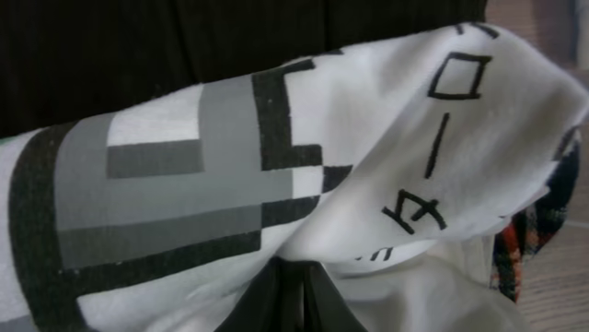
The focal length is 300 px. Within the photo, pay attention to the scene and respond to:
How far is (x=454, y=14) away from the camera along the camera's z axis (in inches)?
6.21

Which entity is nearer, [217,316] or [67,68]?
[217,316]

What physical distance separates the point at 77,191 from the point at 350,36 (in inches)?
5.18

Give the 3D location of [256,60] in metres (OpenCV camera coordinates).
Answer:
(-0.019, -0.051, 0.143)

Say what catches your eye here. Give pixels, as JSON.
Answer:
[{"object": "white printed garment", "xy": [304, 138]}]

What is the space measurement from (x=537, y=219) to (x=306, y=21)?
12.7 cm

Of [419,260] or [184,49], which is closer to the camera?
[419,260]

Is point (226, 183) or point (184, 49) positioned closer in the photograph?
point (226, 183)

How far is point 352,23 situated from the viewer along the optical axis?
0.148m

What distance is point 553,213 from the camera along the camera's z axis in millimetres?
104

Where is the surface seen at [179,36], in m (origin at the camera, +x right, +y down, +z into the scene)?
(-0.054, -0.060, 0.136)

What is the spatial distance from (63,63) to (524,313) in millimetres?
288

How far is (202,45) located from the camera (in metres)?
0.138

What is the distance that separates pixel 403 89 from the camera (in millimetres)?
90

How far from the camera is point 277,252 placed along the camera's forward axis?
0.092m

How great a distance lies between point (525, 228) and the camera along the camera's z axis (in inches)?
4.21

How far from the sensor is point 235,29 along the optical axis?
0.459ft
